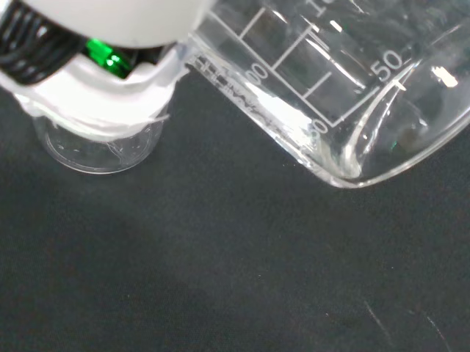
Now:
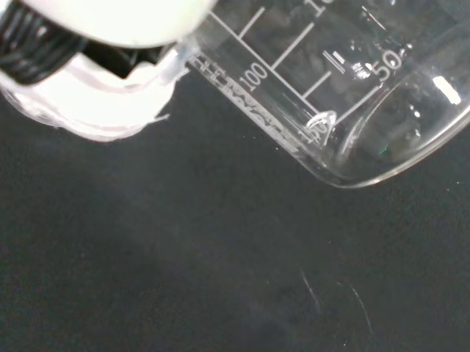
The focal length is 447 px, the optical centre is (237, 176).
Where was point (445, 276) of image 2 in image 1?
out of view
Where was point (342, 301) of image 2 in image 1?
[417, 331]
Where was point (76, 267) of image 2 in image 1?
[122, 308]
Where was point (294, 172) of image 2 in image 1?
[342, 196]
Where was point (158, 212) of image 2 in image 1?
[201, 247]
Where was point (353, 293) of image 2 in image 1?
[429, 322]
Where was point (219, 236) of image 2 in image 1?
[268, 268]
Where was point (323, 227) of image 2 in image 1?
[382, 251]
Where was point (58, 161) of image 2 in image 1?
[100, 206]
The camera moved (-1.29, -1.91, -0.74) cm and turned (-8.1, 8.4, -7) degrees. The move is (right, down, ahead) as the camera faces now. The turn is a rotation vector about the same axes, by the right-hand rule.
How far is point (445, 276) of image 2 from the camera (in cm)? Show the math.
Match in image 1: out of view, so can't triangulate
Depth ≈ 32.3 cm
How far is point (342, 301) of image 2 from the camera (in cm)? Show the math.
Match in image 1: (417, 331)
Lens distortion: small
Corrected for the turn = (417, 331) rotated by (8.1, -8.4, 7) degrees = (325, 273)
Parallax in y = 273 - 301 = -28 px
Pixels from centre = 273 - 176 = 97 px
Depth = (focal length × move down - pixels from centre × move ahead) / parallax = (447 × (-1.91) - 97 × (-0.74)) / (-28) = (-853.77 - (-71.78)) / (-28) = -781.99 / (-28) = 27.9 cm
